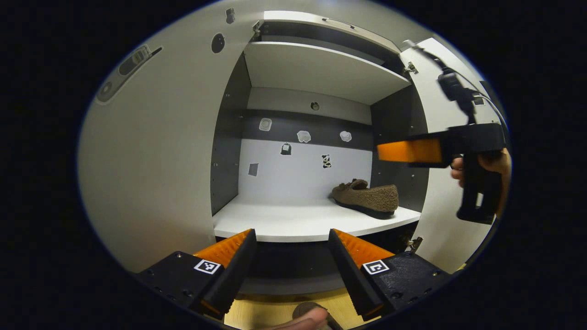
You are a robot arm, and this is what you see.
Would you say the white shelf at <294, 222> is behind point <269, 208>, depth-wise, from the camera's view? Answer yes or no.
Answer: no
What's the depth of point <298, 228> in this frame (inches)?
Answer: Maybe 9.4 in.
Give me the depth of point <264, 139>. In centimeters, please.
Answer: The depth is 45.3 cm.
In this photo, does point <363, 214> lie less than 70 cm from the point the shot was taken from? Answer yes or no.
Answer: yes
